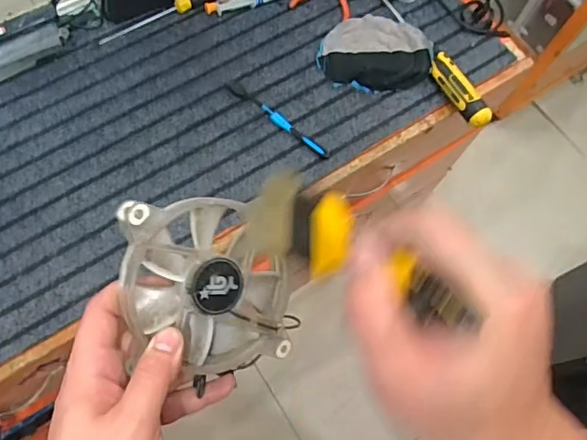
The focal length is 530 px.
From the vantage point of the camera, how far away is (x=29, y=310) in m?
0.659

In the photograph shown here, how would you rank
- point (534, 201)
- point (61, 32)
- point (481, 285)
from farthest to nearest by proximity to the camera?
point (534, 201) → point (61, 32) → point (481, 285)

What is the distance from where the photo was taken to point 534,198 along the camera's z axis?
1742 mm

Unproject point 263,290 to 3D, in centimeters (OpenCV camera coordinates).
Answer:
(-2.3, 5.3, 39.6)

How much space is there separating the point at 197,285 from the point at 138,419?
0.298 feet

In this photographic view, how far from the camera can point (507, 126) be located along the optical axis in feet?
5.827

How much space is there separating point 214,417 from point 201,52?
919 mm

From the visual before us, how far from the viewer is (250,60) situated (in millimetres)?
823

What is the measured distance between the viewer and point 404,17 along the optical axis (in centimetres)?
89.1

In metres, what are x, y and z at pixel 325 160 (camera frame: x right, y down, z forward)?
(0.046, -0.087, 0.772)

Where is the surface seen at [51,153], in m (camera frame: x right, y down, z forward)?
(-0.351, -0.097, 0.742)

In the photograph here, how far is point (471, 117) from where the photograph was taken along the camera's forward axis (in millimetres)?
797

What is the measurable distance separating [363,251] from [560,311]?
124.7 centimetres

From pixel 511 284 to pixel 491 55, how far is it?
0.750m

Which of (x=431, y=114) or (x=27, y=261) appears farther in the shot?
(x=431, y=114)

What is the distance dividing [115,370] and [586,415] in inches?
51.52

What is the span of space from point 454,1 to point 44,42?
0.658 meters

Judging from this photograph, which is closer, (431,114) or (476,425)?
(476,425)

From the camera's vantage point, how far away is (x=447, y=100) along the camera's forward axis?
81.9 centimetres

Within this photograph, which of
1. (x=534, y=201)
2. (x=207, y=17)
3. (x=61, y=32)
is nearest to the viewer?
(x=61, y=32)

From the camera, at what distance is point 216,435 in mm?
1325

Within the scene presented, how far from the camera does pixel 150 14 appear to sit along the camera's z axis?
829 millimetres

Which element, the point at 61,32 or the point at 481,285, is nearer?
the point at 481,285
